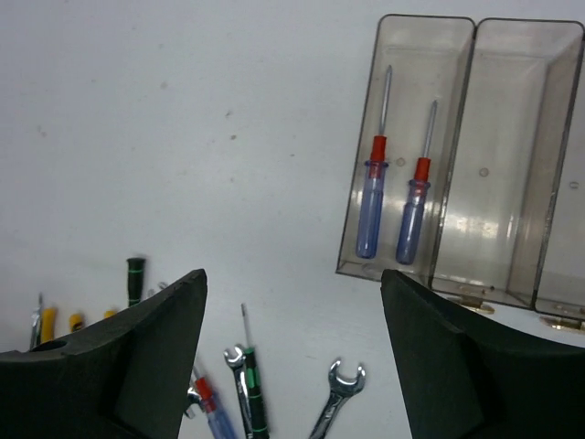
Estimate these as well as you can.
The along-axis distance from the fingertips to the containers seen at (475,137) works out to 20.6 centimeters.
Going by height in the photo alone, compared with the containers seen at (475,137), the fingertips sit lower.
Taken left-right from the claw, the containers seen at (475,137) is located 17.6 centimeters right.
